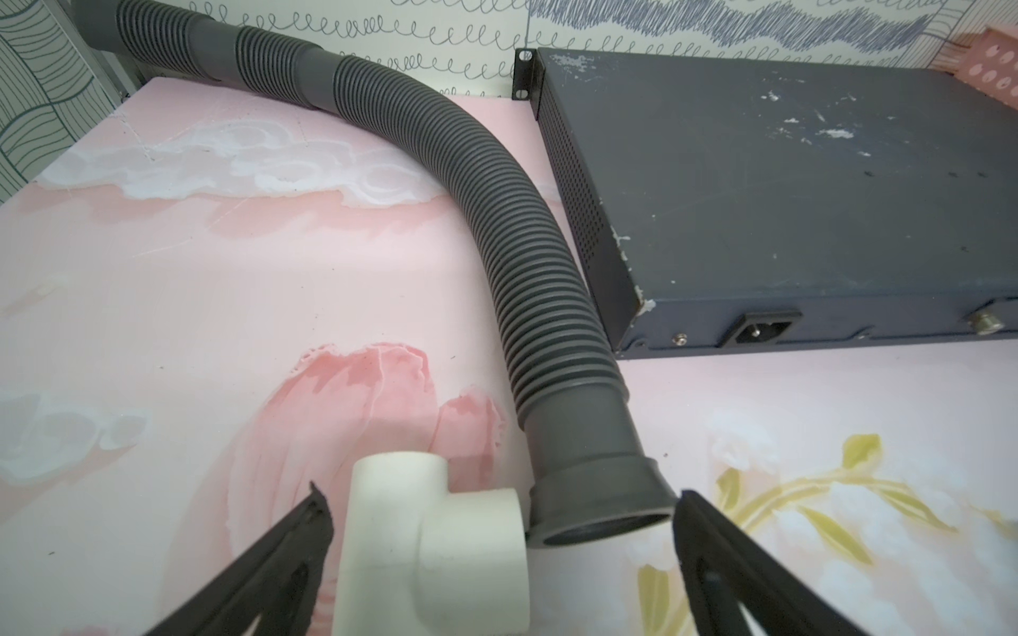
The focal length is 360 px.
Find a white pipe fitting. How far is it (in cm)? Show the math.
Position in the image: (432, 562)
Endpoints: (342, 544), (524, 544)
Size in pixels = 524 - 342 = 182 px
Physical size ~ 5.8 cm
Depth = focal length * physical size / size in pixels = 360 * 5.8 / 182 = 11.5 cm
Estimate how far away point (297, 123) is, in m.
0.310
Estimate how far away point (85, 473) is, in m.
0.144
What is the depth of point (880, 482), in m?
0.164
